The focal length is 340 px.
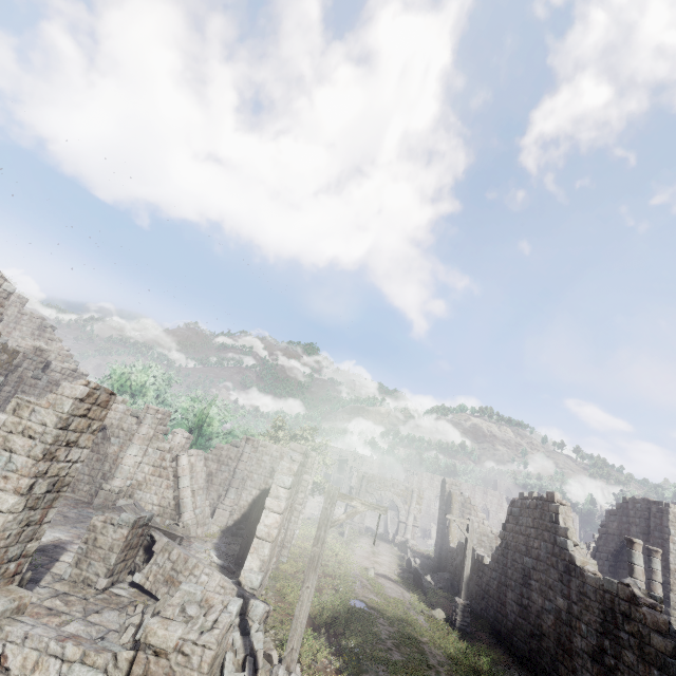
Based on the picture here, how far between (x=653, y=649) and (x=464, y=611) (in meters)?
8.40

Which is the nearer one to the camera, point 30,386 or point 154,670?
point 154,670

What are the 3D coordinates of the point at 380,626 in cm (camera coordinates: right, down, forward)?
(170, 1145, 1340)

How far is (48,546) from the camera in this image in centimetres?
1236

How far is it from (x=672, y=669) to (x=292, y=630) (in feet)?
32.5

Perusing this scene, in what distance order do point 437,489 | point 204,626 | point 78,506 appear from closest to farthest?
point 204,626
point 78,506
point 437,489

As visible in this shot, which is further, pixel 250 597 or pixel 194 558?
pixel 194 558

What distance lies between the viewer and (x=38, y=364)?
76.1 ft

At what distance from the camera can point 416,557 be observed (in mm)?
28656

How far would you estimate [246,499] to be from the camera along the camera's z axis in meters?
24.4

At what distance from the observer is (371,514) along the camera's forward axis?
48312 mm

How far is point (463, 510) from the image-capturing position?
28578 mm

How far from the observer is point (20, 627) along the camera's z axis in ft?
20.5

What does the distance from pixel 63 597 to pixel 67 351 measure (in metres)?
25.1

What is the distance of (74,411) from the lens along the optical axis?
7562mm

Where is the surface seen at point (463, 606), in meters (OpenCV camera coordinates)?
(5.94, 12.76, 16.05)

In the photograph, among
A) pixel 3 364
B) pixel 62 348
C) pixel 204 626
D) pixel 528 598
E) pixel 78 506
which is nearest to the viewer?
pixel 204 626

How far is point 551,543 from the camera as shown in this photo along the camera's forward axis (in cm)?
1439

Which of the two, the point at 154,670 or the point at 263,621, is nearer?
the point at 154,670

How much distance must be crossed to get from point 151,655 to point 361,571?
1701 cm

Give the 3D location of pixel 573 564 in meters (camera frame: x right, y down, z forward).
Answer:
(8.94, 8.61, 12.85)

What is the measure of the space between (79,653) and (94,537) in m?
5.66

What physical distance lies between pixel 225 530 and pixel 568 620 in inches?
730
